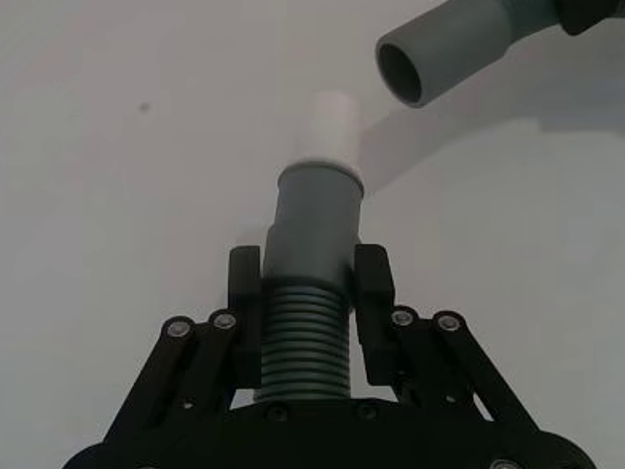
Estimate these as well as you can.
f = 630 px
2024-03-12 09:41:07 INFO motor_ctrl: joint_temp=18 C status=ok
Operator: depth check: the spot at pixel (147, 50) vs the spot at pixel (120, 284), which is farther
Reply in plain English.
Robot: The farther one is the spot at pixel (147, 50).
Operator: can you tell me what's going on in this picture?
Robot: a black gripper is holding a grey ribbed tube-like piece with a white tip over a pale surface, with another grey hollow tube at the top right.
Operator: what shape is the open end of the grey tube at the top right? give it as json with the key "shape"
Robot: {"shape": "round"}
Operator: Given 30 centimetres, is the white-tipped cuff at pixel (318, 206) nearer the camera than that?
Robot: yes
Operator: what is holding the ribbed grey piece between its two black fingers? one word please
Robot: gripper
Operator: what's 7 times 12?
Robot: it's 84
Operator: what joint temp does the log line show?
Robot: 18 C
